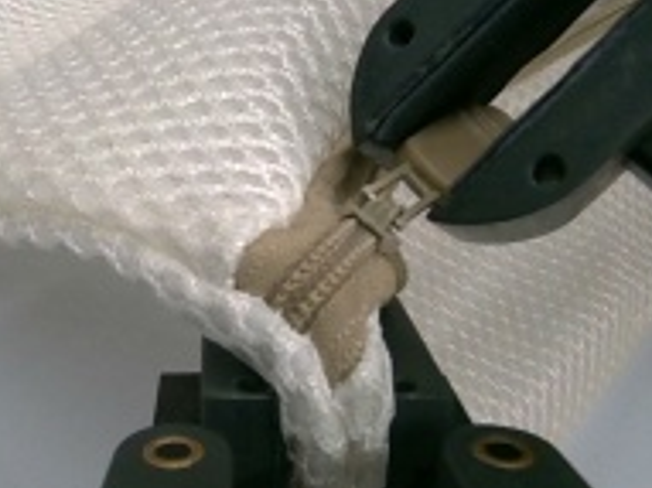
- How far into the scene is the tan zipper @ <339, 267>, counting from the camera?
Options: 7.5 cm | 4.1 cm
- 7.5 cm
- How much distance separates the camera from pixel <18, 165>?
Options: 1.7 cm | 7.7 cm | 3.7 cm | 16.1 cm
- 7.7 cm
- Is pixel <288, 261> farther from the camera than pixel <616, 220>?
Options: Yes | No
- No
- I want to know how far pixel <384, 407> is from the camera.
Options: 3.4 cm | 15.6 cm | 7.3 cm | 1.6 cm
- 7.3 cm
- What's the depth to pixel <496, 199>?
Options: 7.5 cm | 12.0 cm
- 7.5 cm
